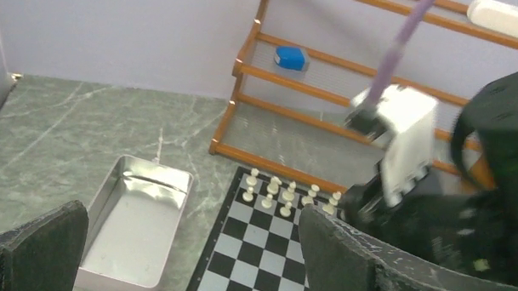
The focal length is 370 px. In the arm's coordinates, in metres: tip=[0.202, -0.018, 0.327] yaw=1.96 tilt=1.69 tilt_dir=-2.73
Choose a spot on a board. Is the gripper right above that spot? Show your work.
Board: at (248, 273)
Spot straight below the gripper: below the picture
Error right in the picture ≈ 0.120 m
Error up in the picture ≈ 0.152 m
Picture right, in the arm's axes = (cos(yaw), sin(yaw)) = (cos(1.96), sin(1.96)) = (-0.379, 0.925)
Picture up, in the arm's axes = (-sin(yaw), cos(yaw)) = (-0.925, -0.379)
Move = error right · picture right + error up · picture up = 0.120 · (-0.379, 0.925) + 0.152 · (-0.925, -0.379) = (-0.186, 0.053) m
Goal = tip + move = (0.202, -0.018) + (-0.186, 0.053) = (0.016, 0.035) m
Distance to move = √((-0.186)² + 0.053²) = 0.193 m
Lined up (within 0.02 m)? 0.193 ≥ 0.02, so no
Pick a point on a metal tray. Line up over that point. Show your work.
Metal tray: at (136, 209)
Spot straight below the gripper: below the picture
Error right in the picture ≈ -0.039 m
Error up in the picture ≈ 0.248 m
Picture right, in the arm's axes = (cos(yaw), sin(yaw)) = (cos(1.96), sin(1.96)) = (-0.379, 0.925)
Picture up, in the arm's axes = (-sin(yaw), cos(yaw)) = (-0.925, -0.379)
Move = error right · picture right + error up · picture up = -0.039 · (-0.379, 0.925) + 0.248 · (-0.925, -0.379) = (-0.215, -0.130) m
Goal = tip + move = (0.202, -0.018) + (-0.215, -0.130) = (-0.013, -0.148) m
Distance to move = √((-0.215)² + (-0.130)²) = 0.251 m
Lined up to begin with (within 0.02 m)? 0.251 ≥ 0.02, so no
